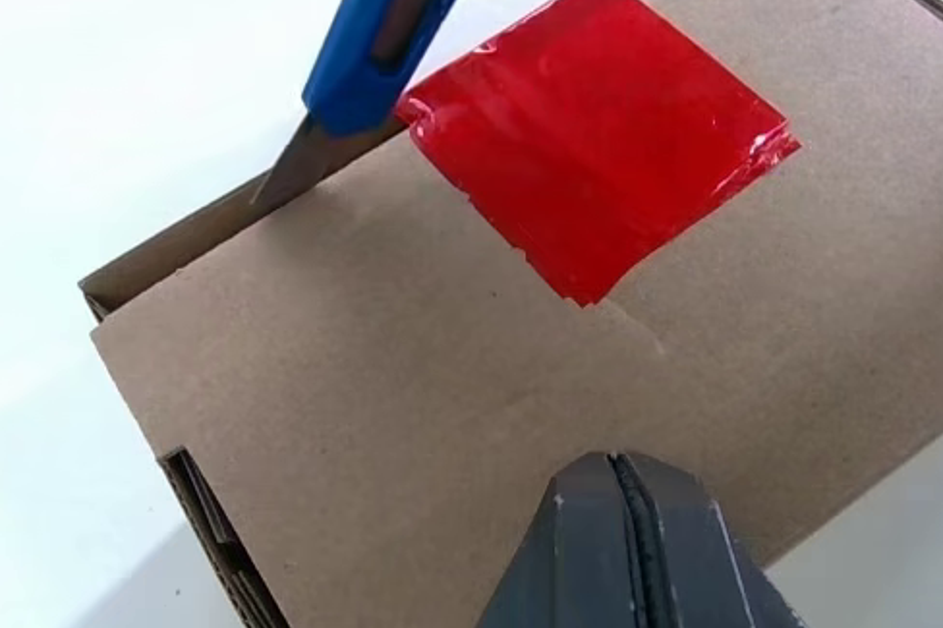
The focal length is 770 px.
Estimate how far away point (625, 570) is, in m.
0.067
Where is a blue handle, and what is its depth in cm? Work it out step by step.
Location: (352, 93)
Opposite edges: (338, 9), (420, 56)
Size in pixels = √((420 − 338)² + (56 − 9)²) = 95 px
Physical size ≈ 1.3 cm
Distance from the camera = focal length × physical size ÷ size in pixels = 770 × 1.3 ÷ 95 = 10.5 cm
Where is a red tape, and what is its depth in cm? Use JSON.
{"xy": [592, 132], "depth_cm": 13.1}
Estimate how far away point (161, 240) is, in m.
0.133
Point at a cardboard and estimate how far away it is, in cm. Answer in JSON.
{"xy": [373, 385], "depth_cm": 11.4}
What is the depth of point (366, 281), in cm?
12.2
